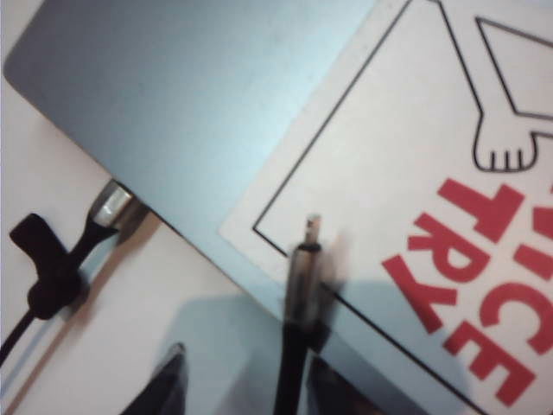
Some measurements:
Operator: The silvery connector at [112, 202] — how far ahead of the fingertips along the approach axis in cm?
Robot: 5.4
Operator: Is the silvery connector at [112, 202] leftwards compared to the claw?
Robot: yep
